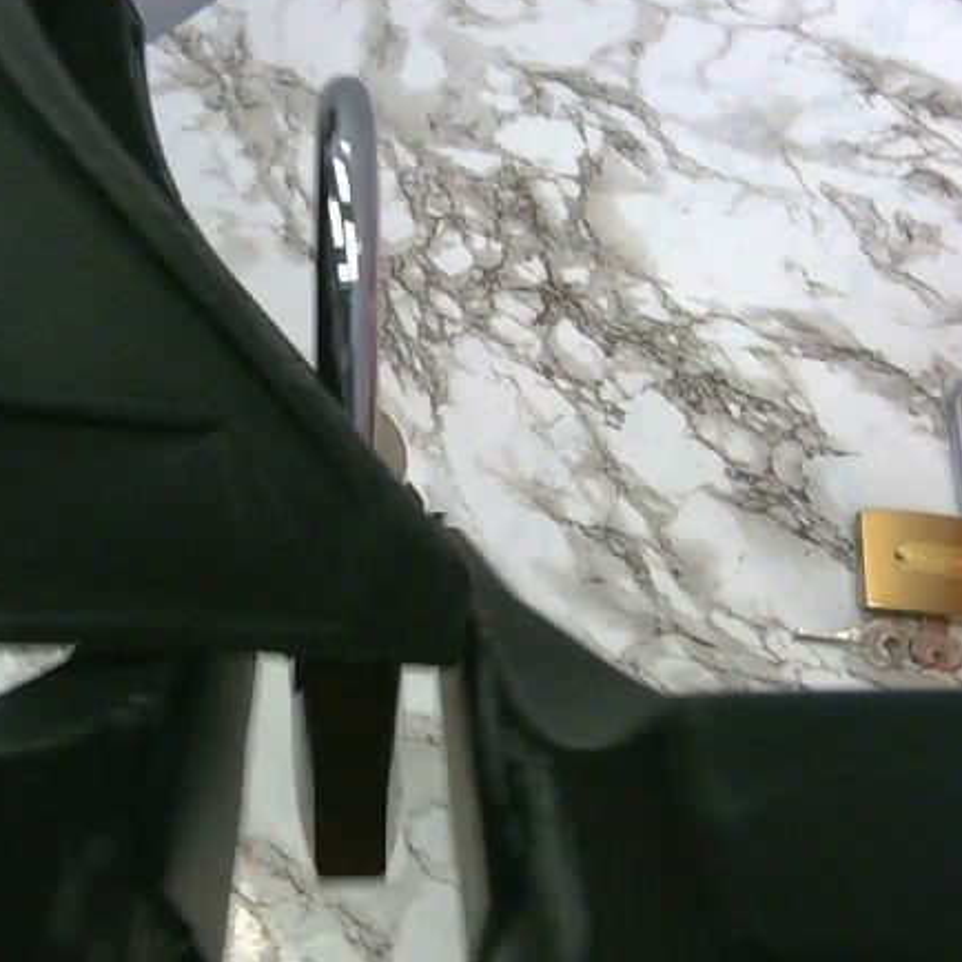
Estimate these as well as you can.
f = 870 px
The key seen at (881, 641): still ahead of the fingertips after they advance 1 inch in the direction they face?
Yes.

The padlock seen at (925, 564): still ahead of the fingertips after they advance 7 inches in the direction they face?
No.

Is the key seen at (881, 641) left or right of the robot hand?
right

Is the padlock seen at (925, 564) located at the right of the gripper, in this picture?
Yes.

